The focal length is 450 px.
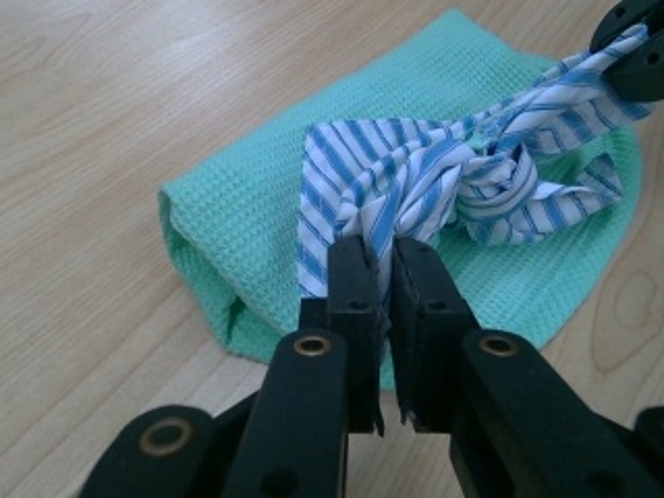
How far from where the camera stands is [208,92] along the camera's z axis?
20.2cm

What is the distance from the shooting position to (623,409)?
14.0cm

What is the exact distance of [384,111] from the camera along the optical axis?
0.172 meters

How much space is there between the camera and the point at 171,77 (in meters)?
0.206

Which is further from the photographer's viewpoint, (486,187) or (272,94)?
(272,94)

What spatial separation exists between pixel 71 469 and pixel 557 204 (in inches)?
6.49

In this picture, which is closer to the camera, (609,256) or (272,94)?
(609,256)

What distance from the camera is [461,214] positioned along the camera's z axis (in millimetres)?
144

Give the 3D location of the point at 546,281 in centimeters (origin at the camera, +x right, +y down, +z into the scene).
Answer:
(7.5, 1.1, 15.7)

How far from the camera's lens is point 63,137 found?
0.616 feet

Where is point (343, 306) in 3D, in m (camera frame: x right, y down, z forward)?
(0.002, 0.010, 0.077)

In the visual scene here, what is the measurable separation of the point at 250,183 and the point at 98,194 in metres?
0.074

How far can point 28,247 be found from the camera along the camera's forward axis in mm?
162

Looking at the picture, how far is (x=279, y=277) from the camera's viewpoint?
0.131m

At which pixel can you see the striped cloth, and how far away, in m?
(428, 177), 0.100 m

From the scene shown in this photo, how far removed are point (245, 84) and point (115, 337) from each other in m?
0.124

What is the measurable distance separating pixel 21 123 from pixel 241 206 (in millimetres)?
125
